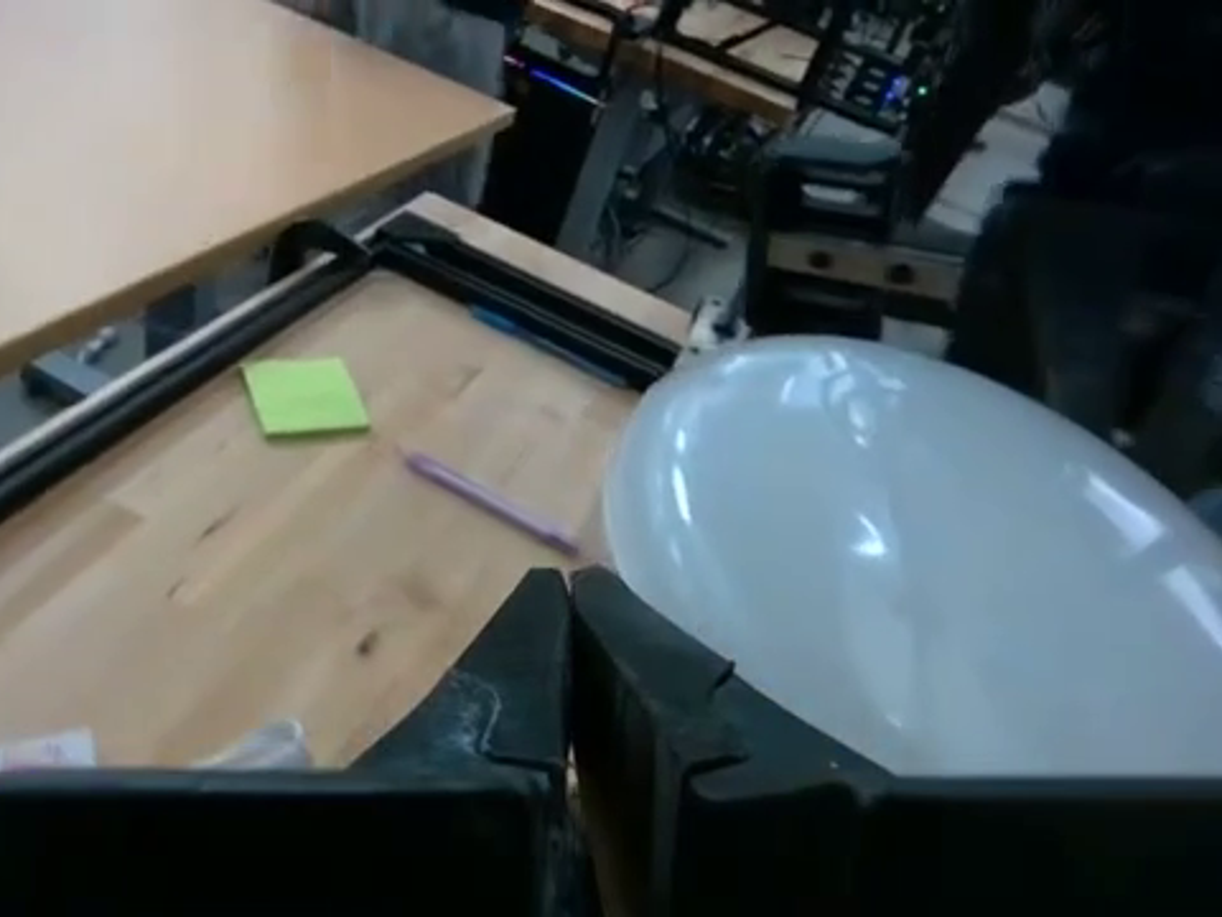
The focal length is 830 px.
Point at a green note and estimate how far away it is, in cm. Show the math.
Position in the image: (304, 390)
Edge pixels: (251, 399), (358, 392)
Span in the image = √((358 − 251)² + (399 − 392)²) = 107 px
Actual span ≈ 7.5 cm
Distance from the camera = focal length × actual span ÷ span in the image = 830 × 7.5 ÷ 107 = 58.2 cm
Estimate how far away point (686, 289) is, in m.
2.735
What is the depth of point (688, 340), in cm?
75.9
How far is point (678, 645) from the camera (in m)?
0.080
